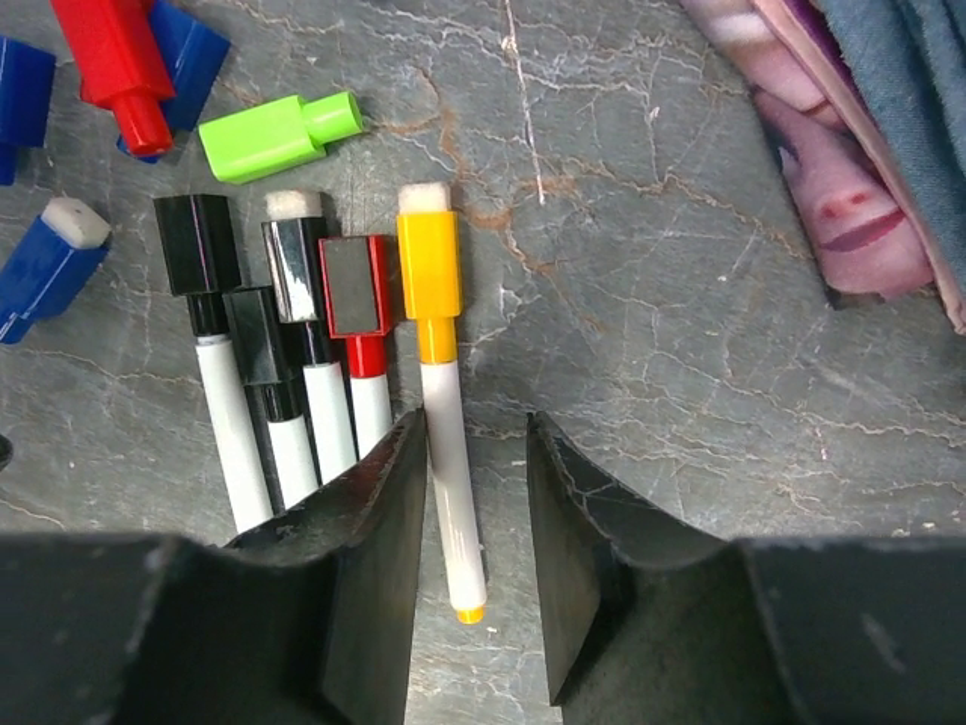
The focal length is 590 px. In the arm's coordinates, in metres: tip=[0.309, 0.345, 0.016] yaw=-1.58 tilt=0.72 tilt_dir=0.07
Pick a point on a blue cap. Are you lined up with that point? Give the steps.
Blue cap: at (24, 67)
Spot straight below the gripper: (476, 427)
Error right in the image ≈ -0.103 m
Error up in the image ≈ 0.086 m
Image right, in the arm's axes = (cos(yaw), sin(yaw)) = (cos(-1.58), sin(-1.58)) = (-0.009, -1.000)
Image up, in the arm's axes = (-sin(yaw), cos(yaw)) = (1.000, -0.009)
Move = error right × image right + error up × image up = -0.103 × (-0.009, -1.000) + 0.086 × (1.000, -0.009) = (0.087, 0.102) m
Goal = tip + move = (0.309, 0.345) + (0.087, 0.102) = (0.396, 0.447) m
Distance to move = √(0.087² + 0.102²) = 0.134 m
Lined up (within 0.02 m)? 0.134 ≥ 0.02, so no
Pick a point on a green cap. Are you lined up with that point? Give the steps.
Green cap: at (249, 144)
Spot straight below the gripper: (476, 427)
Error right in the image ≈ -0.050 m
Error up in the image ≈ 0.068 m
Image right, in the arm's axes = (cos(yaw), sin(yaw)) = (cos(-1.58), sin(-1.58)) = (-0.009, -1.000)
Image up, in the arm's axes = (-sin(yaw), cos(yaw)) = (1.000, -0.009)
Move = error right × image right + error up × image up = -0.050 × (-0.009, -1.000) + 0.068 × (1.000, -0.009) = (0.068, 0.049) m
Goal = tip + move = (0.309, 0.345) + (0.068, 0.049) = (0.377, 0.394) m
Distance to move = √(0.068² + 0.049²) = 0.084 m
Lined up (within 0.02 m)? 0.084 ≥ 0.02, so no
